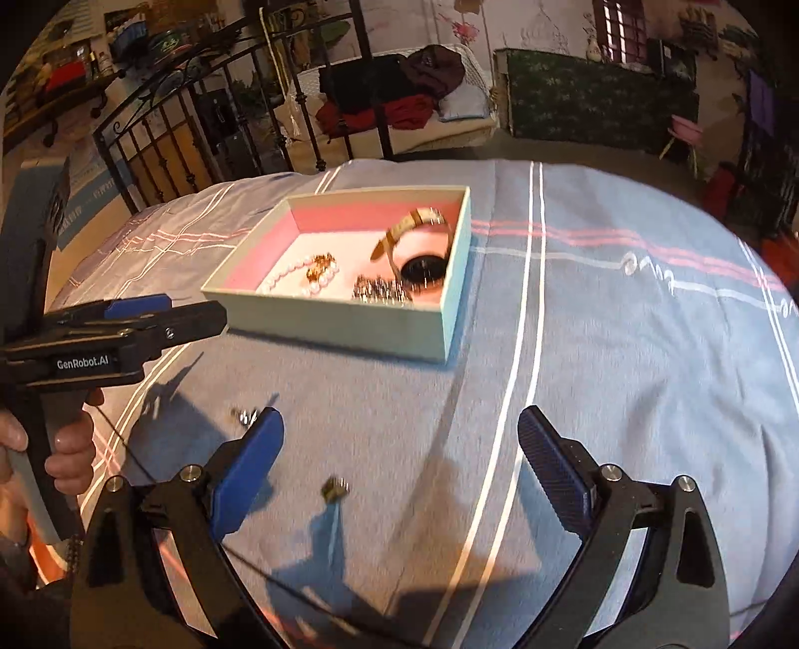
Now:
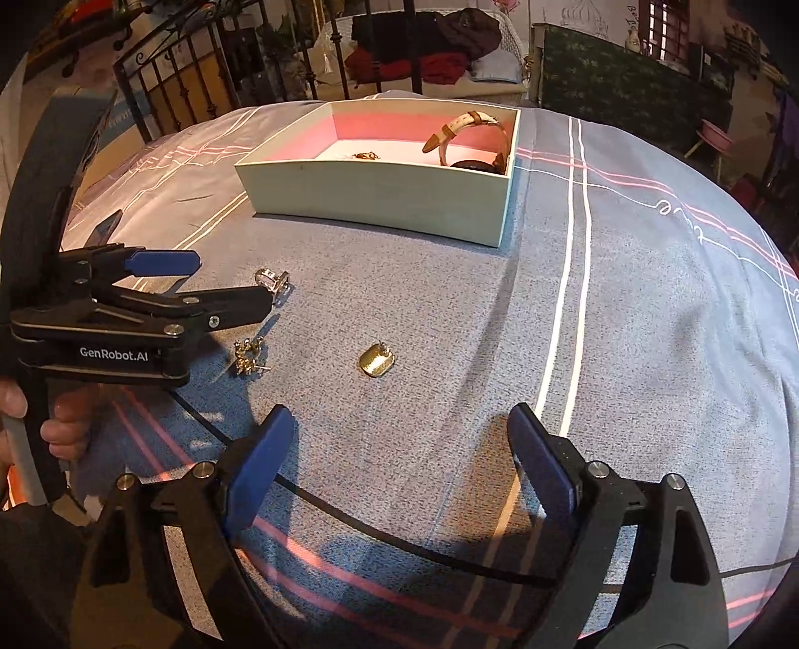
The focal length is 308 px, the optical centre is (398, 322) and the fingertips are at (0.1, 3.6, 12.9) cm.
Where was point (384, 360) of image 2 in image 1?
[340, 490]
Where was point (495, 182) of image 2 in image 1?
[430, 315]
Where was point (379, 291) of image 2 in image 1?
[335, 424]
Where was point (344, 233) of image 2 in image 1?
[304, 360]
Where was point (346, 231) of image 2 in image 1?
[306, 356]
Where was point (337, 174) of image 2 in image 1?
[292, 309]
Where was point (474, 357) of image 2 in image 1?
[417, 483]
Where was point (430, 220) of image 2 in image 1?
[379, 345]
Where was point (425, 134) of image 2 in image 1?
[379, 224]
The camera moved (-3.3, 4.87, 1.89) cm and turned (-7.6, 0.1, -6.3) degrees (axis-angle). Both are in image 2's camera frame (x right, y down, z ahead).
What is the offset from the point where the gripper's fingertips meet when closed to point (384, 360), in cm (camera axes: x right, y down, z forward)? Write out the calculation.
In image 1: (340, 490)
Lens distortion: too large to triangulate
Estimated depth ≈ 13.4 cm
Right of the camera = (x - centre x) · depth / focal length = (384 - 398) · 13.4 / 308 = -0.6 cm
Down from the camera = (y - centre y) · depth / focal length = (360 - 322) · 13.4 / 308 = 1.7 cm
Offset = (right, down, depth) - fingertips = (-0.6, 1.7, 13.4) - (0.1, 3.6, 12.9) = (-0.7, -1.9, 0.5) cm
Would the fingertips close on that exact spot? maybe
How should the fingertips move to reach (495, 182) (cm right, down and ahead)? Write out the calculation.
In image 1: (430, 315)
Lens distortion: too large to triangulate
Estimated depth ≈ 14.2 cm
Right of the camera ≈ 5.0 cm
Down from the camera ≈ -7.2 cm
Offset = (right, down, depth) - fingertips = (5.0, -7.2, 14.2) - (0.1, 3.6, 12.9) = (4.9, -10.8, 1.3) cm
Would the fingertips close on that exact spot? no
